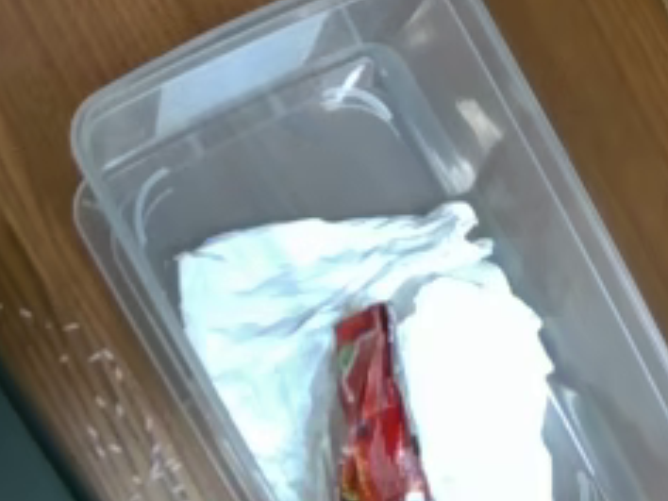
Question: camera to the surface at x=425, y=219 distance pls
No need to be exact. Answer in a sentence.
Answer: The distance between the lens and the surface at x=425, y=219 is 464 millimeters.

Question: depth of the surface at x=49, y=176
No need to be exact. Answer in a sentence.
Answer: The depth of the surface at x=49, y=176 is 445 millimeters.

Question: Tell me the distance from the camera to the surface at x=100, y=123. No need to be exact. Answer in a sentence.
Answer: The surface at x=100, y=123 sits 354 millimeters from the camera.

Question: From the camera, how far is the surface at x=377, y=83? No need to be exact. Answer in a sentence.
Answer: From the lens, the surface at x=377, y=83 is about 487 millimeters away.

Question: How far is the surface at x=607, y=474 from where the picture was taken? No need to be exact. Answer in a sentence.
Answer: The camera sees the surface at x=607, y=474 at a depth of 486 millimeters.

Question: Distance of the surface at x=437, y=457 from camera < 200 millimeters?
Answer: no

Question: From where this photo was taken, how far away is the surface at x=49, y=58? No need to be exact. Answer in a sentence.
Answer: In camera coordinates, the surface at x=49, y=58 has a depth of 453 millimeters.

